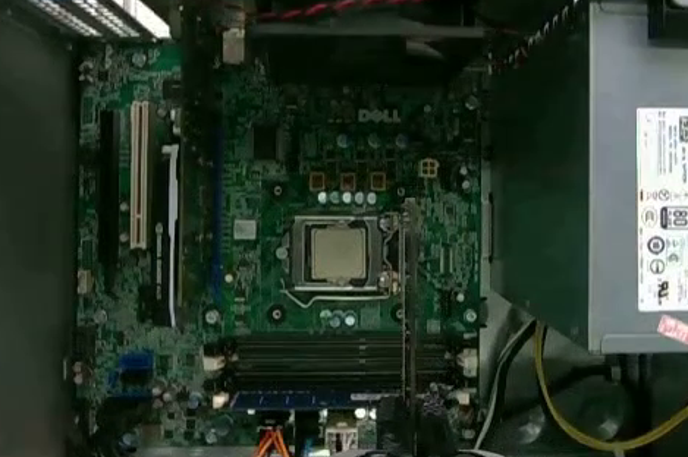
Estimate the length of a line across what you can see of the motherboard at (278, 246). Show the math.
Real span ≈ 24.3 cm
Edge pixels: (78, 242), (480, 252)
Span in the image = sqrt((480 - 78)^2 + (252 - 242)^2) = 402 px
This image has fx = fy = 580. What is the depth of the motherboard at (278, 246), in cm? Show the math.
Depth = focal length * real span / span in the image = 580 * 24.3 / 402 = 35.1 cm
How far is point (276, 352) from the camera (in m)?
0.349
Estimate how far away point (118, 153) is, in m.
0.345
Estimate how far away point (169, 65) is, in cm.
35.2
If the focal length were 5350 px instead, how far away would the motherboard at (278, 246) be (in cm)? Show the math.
Depth = focal length * real span / span in the image = 5350 * 24.3 / 402 = 323.4 cm
